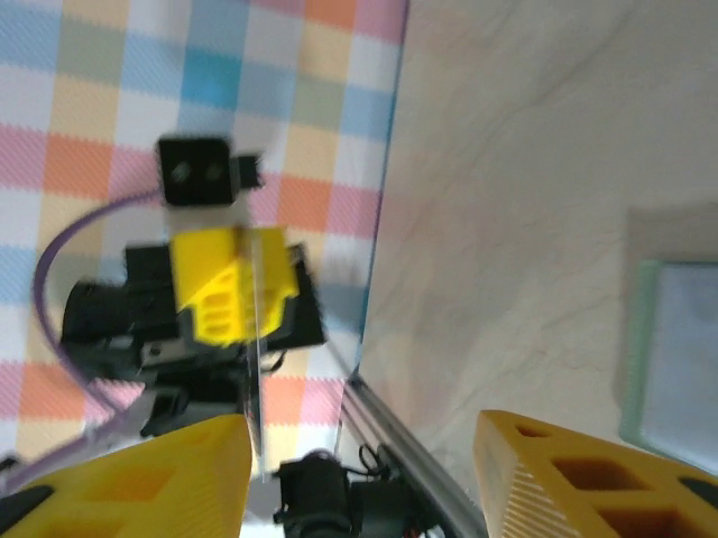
**Question:** How far from the camera would you say point <486, 225> is? I need it in centimeters. Answer in a sentence.
**Answer:** In camera coordinates, point <486, 225> has a depth of 42.0 cm.

**Question:** How far from the camera would you say point <665, 349> is? I need it in centimeters. Answer in a sentence.
**Answer:** In camera coordinates, point <665, 349> has a depth of 22.6 cm.

**Question:** How far from the camera would you say point <457, 402> is? I need it in centimeters. Answer in a sentence.
**Answer:** In camera coordinates, point <457, 402> has a depth of 43.2 cm.

**Question:** How far from the camera would you say point <126, 354> is? I need it in centimeters. Answer in a sentence.
**Answer:** In camera coordinates, point <126, 354> has a depth of 28.1 cm.

**Question:** How far from the camera would you say point <548, 214> is? I need it in centimeters. Answer in a sentence.
**Answer:** In camera coordinates, point <548, 214> has a depth of 34.0 cm.

**Question:** How far from the camera would you say point <123, 469> is? I need it in centimeters. Answer in a sentence.
**Answer:** In camera coordinates, point <123, 469> has a depth of 7.1 cm.

**Question:** Point <444, 408> is how far from the camera? I need it in centimeters. Answer in a sentence.
**Answer:** The camera is separated from point <444, 408> by 45.2 cm.

**Question:** how far point <457, 402> from point <548, 214>
I need it in centimeters. Answer in a sentence.
**Answer:** The direct distance between point <457, 402> and point <548, 214> works out to 20.2 cm.

